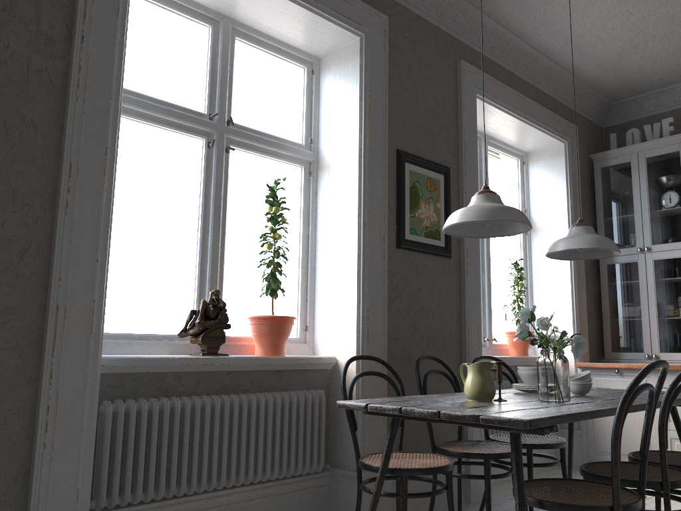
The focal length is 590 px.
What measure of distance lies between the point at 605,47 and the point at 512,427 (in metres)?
3.77

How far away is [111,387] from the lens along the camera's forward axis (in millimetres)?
2480

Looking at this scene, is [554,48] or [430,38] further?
[554,48]

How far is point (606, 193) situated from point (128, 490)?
180 inches

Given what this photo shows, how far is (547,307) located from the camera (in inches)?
202

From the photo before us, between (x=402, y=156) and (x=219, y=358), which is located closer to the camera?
(x=219, y=358)

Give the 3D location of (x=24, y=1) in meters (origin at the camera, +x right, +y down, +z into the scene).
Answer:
(-1.27, -0.95, 2.20)

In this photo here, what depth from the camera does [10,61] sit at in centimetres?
215

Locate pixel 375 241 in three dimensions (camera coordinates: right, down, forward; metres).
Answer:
(0.05, -0.08, 3.35)

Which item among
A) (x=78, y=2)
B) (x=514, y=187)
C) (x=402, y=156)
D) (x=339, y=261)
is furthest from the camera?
(x=514, y=187)

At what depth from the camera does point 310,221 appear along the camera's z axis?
3.55 m

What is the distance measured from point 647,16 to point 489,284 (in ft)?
7.41

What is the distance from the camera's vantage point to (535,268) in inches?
207

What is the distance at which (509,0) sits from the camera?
402cm

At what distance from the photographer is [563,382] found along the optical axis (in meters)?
2.47

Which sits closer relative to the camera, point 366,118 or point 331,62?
point 366,118

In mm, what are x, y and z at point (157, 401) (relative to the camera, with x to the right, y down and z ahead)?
(-887, 621, 2505)

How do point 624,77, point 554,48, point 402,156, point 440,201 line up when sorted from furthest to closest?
point 624,77 → point 554,48 → point 440,201 → point 402,156

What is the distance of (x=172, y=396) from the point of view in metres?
2.66

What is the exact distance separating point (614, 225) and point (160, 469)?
4.32 metres

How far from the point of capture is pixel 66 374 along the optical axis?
214 cm

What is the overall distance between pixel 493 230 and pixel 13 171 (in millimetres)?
1948

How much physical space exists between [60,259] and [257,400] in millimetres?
1162
